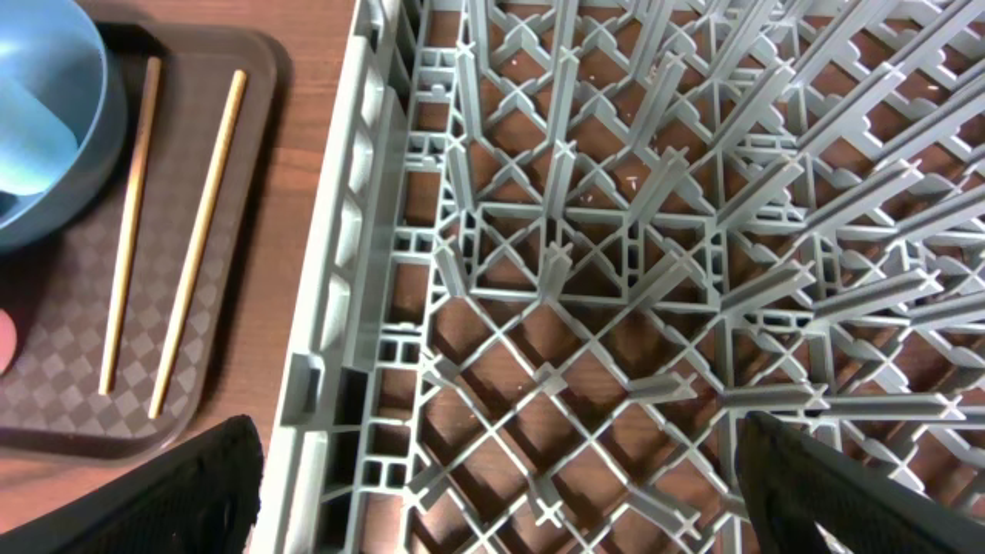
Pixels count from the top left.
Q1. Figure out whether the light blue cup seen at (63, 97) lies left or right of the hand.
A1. Left.

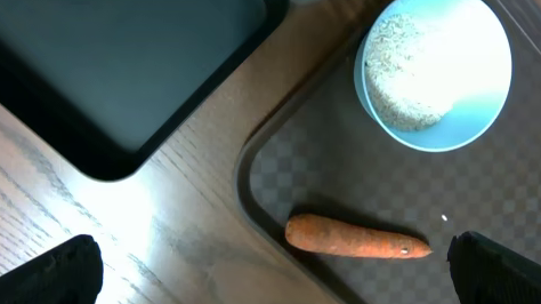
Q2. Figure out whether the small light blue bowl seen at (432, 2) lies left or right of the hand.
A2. Right.

